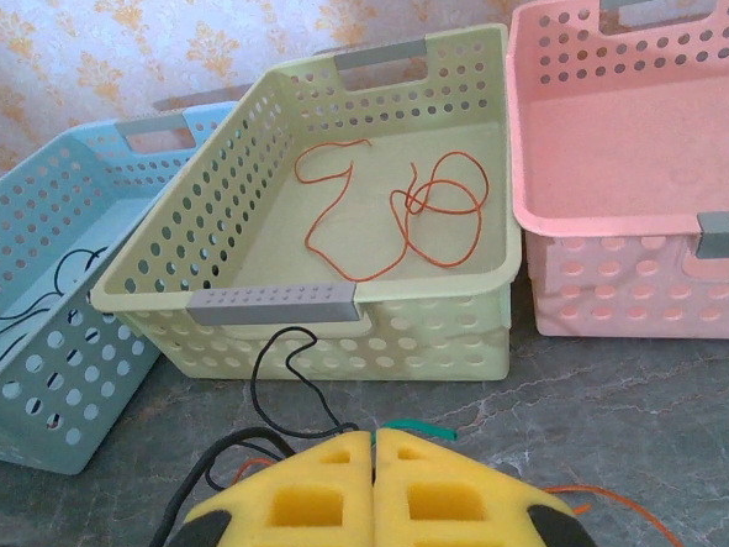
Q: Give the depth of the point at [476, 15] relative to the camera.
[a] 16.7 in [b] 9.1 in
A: a
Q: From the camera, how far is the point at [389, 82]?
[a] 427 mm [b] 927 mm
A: a
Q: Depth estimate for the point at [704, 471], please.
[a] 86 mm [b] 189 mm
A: b
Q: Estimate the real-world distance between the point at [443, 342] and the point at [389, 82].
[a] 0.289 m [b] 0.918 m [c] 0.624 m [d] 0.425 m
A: a
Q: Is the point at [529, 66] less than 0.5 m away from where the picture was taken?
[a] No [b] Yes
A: b
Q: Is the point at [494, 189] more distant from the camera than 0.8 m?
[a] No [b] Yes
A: a
